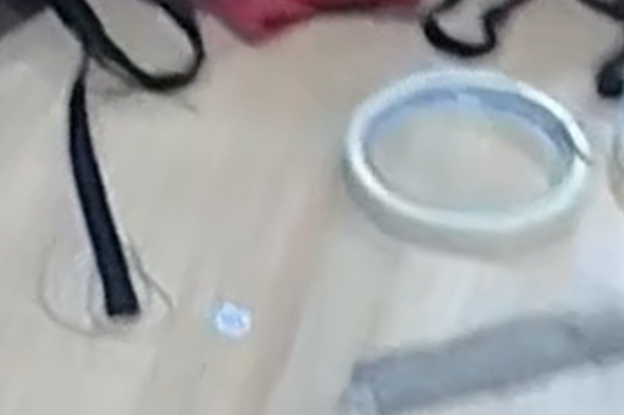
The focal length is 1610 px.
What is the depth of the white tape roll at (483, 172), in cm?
62.8
